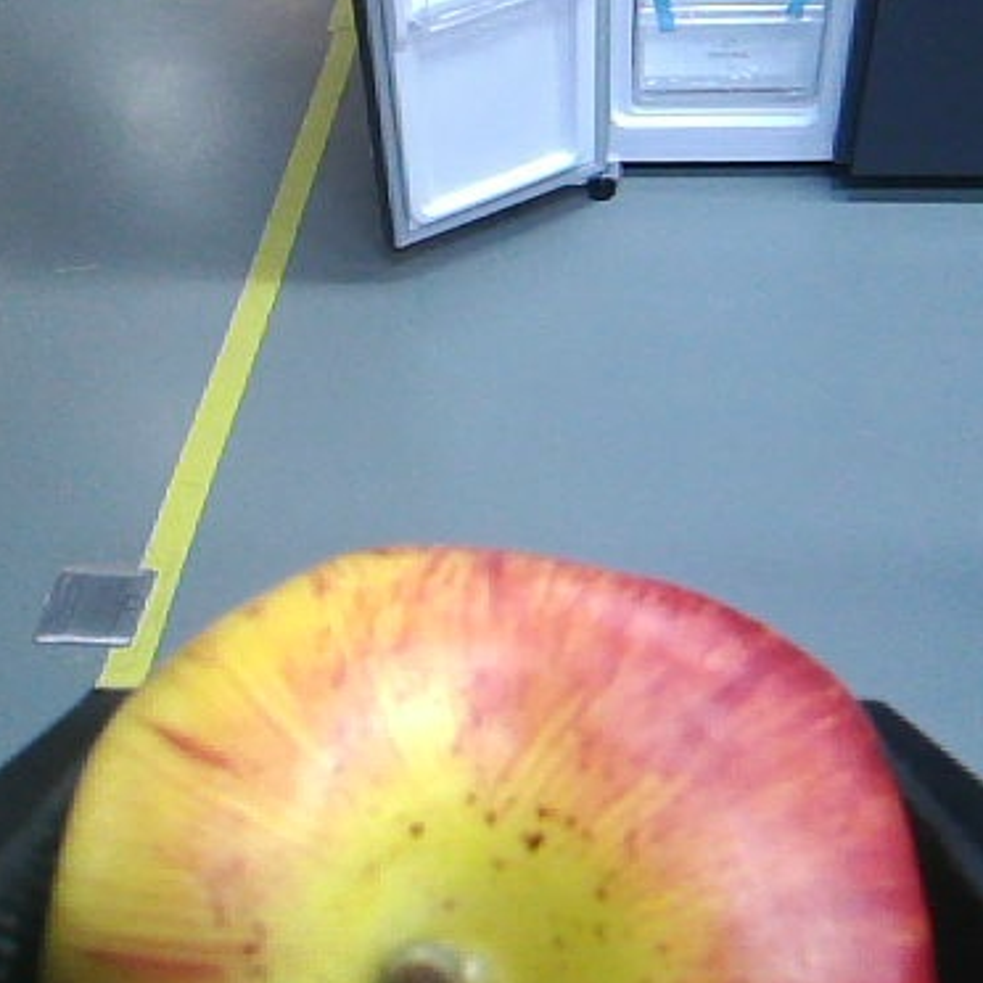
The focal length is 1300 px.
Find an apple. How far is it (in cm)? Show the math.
Location: (476, 841)
Edge pixels: (64, 842), (910, 842)
Size in pixels = 910 − 64 = 846 px
Real size ≈ 5.9 cm
Depth = focal length × real size / size in pixels = 1300 × 5.9 / 846 = 9.1 cm
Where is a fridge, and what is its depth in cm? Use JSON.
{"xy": [569, 27], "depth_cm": 190.4}
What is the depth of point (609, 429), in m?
1.745
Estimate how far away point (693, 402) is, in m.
1.773
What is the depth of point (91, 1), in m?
2.811
